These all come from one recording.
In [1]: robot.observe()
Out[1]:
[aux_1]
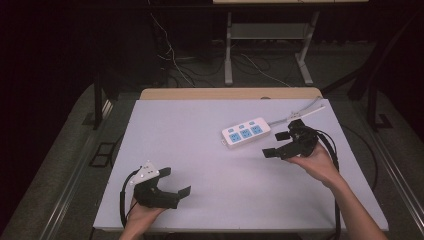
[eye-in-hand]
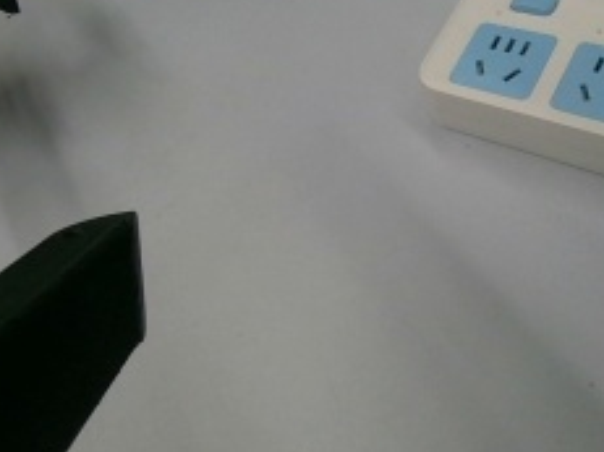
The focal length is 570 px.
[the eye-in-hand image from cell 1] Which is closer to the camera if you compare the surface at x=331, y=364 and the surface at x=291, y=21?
The surface at x=331, y=364 sits closer.

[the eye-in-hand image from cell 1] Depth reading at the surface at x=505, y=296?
Somewhere near 208 millimetres.

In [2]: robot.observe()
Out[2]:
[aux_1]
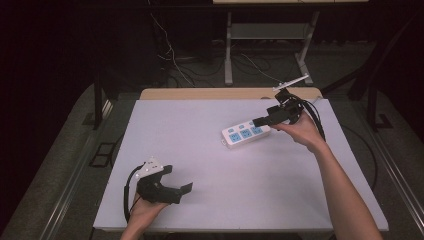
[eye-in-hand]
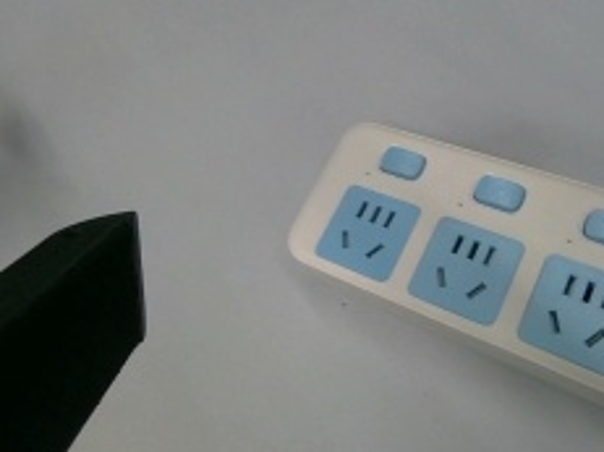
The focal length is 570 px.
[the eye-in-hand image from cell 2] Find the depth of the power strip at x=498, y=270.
Estimated at 201 millimetres.

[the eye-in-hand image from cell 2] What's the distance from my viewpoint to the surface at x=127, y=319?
Roughly 91 millimetres from the viewpoint.

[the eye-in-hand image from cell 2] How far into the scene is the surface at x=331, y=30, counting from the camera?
About 315 millimetres from the camera.

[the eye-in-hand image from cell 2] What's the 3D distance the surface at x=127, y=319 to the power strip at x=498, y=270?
Looks like 147 millimetres.

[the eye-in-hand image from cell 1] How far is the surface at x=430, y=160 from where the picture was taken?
About 244 millimetres from the camera.

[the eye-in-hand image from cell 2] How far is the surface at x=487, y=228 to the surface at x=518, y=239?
About 12 millimetres, straight-line.

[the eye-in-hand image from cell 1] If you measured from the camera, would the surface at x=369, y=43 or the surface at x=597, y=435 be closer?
The surface at x=597, y=435.

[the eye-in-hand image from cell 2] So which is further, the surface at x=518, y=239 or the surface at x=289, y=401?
Farther: the surface at x=289, y=401

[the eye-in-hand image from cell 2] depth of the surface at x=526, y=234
203 millimetres or so.

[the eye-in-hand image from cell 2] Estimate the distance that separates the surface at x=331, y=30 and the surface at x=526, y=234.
That's roughly 173 millimetres.

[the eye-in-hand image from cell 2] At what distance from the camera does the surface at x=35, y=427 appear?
70 millimetres, roughly.

